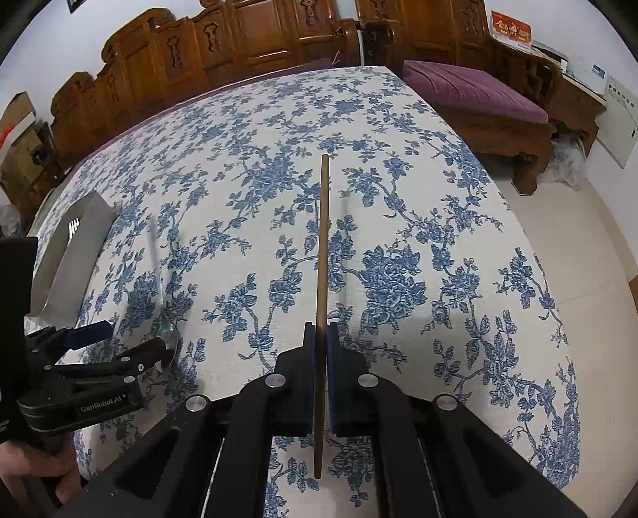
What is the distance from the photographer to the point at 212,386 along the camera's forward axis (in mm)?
151

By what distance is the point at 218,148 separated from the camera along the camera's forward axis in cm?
33.3

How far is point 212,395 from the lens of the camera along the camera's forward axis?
5.82 inches

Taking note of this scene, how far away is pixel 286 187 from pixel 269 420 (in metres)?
0.225

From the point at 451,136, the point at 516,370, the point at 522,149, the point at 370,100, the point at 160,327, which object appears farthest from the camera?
the point at 522,149

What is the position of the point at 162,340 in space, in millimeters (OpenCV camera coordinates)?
(-119, 61, 159)

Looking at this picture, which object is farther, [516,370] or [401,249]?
[401,249]

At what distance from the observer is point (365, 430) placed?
64mm

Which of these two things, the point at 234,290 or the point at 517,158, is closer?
the point at 234,290

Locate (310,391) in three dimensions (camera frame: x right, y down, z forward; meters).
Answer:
(-0.003, 0.043, 0.075)

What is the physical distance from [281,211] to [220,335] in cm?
12.3

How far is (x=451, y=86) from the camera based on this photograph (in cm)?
58.2

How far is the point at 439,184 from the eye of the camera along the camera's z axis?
0.227 m

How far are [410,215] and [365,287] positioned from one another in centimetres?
8.1

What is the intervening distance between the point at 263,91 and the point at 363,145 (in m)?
0.351

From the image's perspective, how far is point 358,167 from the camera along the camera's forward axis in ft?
0.833

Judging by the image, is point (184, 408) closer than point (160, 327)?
Yes

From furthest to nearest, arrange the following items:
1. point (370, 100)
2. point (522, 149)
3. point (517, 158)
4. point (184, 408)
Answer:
point (517, 158) → point (522, 149) → point (370, 100) → point (184, 408)

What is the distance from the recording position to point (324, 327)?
0.126 metres

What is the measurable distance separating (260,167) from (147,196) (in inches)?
7.25

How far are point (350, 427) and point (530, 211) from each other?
1198mm

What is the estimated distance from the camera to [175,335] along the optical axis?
0.572 feet

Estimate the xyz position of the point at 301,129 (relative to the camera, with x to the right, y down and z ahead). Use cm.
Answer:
(-2.4, -18.2, 32.2)
